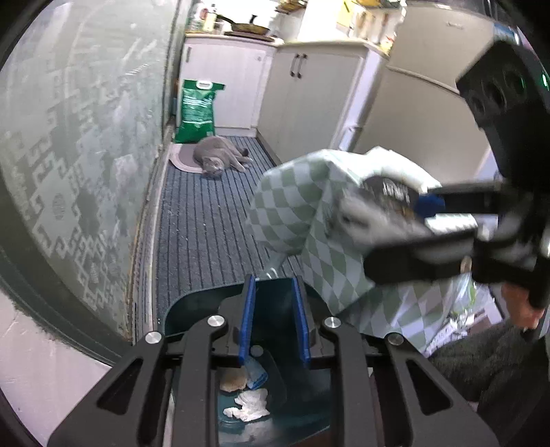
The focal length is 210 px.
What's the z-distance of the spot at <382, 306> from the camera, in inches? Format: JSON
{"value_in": 7.1}
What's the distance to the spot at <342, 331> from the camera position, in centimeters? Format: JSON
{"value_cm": 7.1}
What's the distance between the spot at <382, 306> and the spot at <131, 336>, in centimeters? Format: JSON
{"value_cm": 41.5}
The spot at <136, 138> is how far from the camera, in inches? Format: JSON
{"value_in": 16.8}
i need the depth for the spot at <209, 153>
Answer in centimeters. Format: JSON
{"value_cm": 97.0}
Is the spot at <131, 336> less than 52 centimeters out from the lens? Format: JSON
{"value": true}
